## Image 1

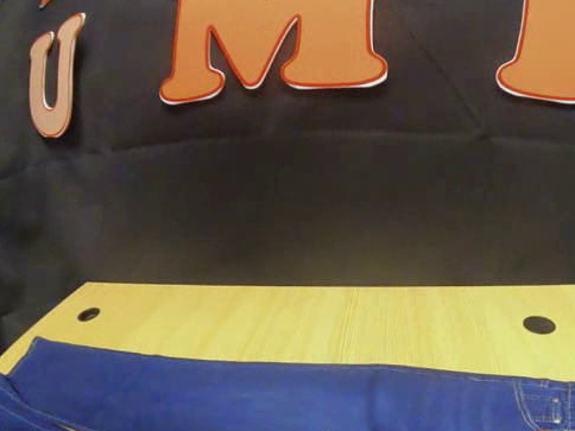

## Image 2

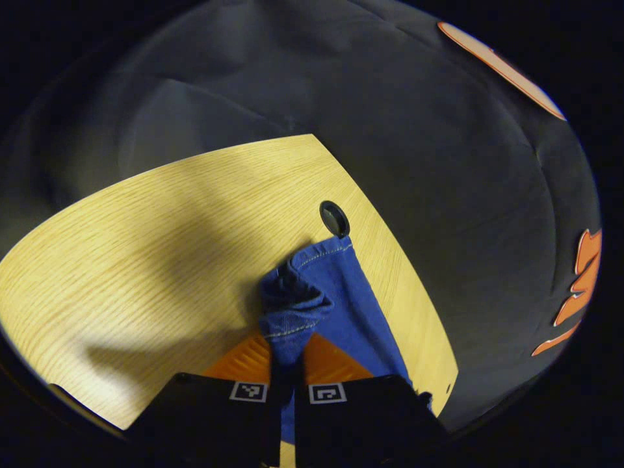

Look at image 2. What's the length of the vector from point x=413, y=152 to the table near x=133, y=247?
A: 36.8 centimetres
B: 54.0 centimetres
A

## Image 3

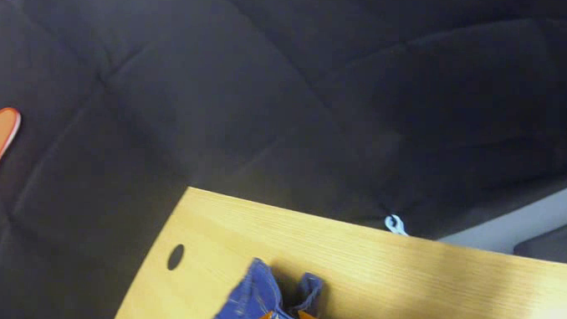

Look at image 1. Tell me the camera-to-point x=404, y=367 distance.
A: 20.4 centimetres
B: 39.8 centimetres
B

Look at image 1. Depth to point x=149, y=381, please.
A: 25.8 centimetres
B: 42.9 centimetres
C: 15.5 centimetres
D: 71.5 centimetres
B

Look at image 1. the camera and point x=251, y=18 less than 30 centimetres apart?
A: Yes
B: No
B

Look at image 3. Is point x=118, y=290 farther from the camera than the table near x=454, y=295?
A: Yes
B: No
A

